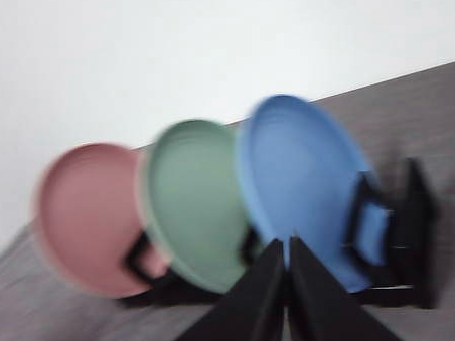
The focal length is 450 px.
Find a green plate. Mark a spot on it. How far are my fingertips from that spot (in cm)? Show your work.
Where the fingertips would meet: pixel (287, 253), depth ≈ 12.3 cm
Green plate: pixel (191, 203), depth ≈ 48.5 cm
Ahead = object depth − fingertip depth = 48.5 − 12.3 = 36.2 cm
Right of the fingertips ≈ -10.0 cm
Down from the fingertips ≈ 3.4 cm
Distance = √(ahead² + right² + down²) = √(36.2² + (-10.0)² + 3.4²) = 37.7 cm
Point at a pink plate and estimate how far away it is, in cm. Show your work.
Pixel: (89, 223)
Edges: (83, 146), (94, 293)
Span in the image = √((94 − 83)² + (293 − 146)²) = 147 px
Actual span ≈ 18.2 cm
Distance = focal length × actual span ÷ span in the image = 450 × 18.2 ÷ 147 = 55.7 cm
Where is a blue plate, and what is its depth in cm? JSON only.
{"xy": [301, 165], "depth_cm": 46.4}
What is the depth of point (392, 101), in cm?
71.0
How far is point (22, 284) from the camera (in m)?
0.765
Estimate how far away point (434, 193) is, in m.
0.510
